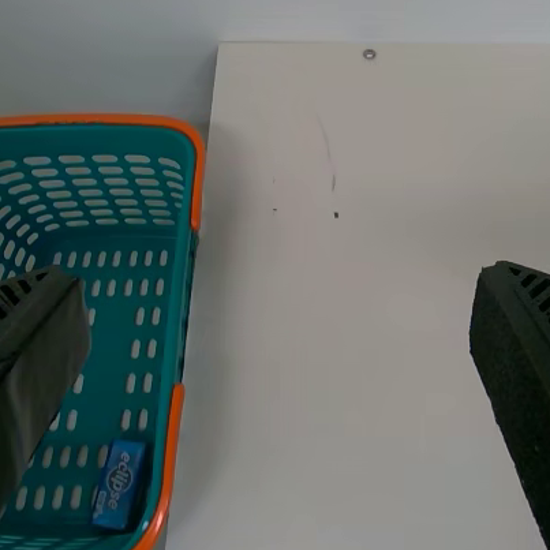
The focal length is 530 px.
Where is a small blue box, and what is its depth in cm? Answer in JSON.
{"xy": [119, 483], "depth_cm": 50.0}
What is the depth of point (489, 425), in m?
0.41
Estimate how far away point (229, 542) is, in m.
0.38
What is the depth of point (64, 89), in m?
0.67
